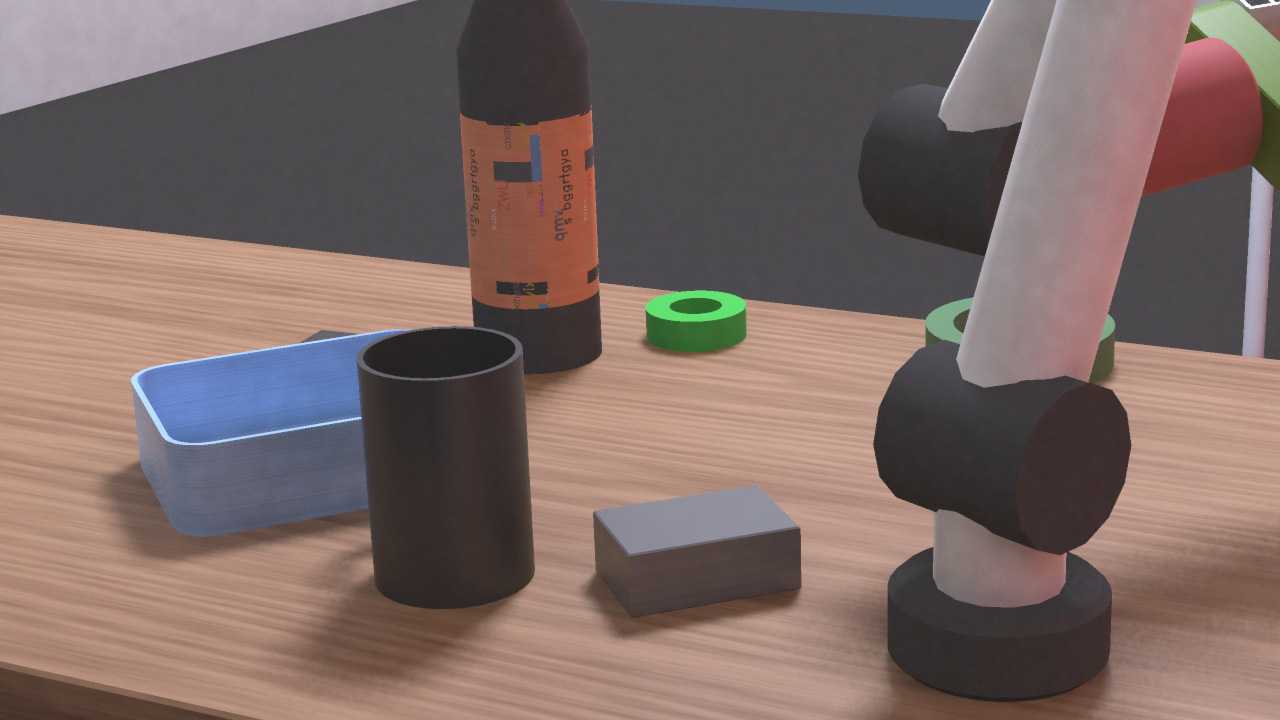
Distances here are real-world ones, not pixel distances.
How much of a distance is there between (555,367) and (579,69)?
174 mm

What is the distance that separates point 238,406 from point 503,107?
0.223m

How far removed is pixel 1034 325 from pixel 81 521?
506 millimetres

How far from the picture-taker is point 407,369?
105.7 cm

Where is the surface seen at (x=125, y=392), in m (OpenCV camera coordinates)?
(-0.300, 0.019, 1.317)

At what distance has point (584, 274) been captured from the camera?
4.320ft

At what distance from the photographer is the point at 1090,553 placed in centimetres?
105.6

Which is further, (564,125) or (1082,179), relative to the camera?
(564,125)

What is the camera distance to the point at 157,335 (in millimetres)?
1416

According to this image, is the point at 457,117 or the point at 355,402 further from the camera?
the point at 457,117

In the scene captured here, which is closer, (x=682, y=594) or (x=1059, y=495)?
(x=1059, y=495)

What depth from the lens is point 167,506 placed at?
1131 mm

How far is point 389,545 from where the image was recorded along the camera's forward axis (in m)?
1.025

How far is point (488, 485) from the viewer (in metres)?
1.011

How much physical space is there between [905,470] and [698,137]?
12.653 ft

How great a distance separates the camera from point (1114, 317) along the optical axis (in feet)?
11.594

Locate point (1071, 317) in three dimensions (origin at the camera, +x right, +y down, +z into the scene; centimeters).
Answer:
(17.2, -1.7, 90.1)

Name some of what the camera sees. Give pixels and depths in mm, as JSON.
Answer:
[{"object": "mug", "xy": [447, 466], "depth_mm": 1002}]
